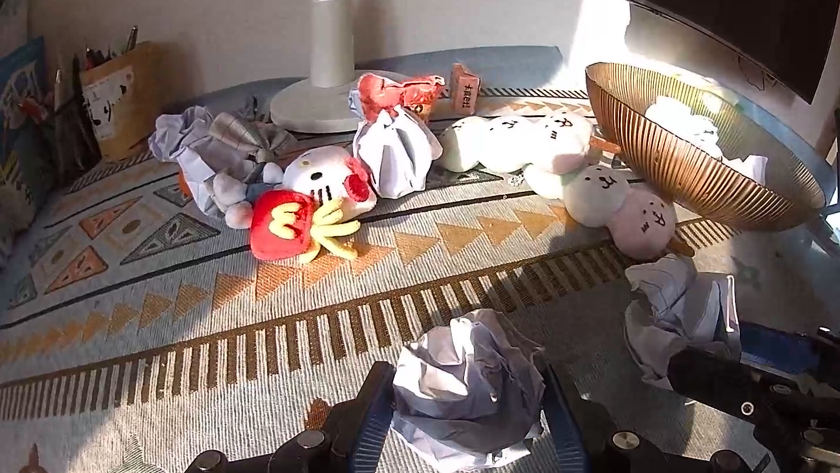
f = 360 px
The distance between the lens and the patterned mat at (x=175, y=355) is 5.2 inches.
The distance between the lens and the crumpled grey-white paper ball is 4.0 inches.
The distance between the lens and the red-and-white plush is 6.7 inches.
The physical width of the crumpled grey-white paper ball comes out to 1.8 inches.
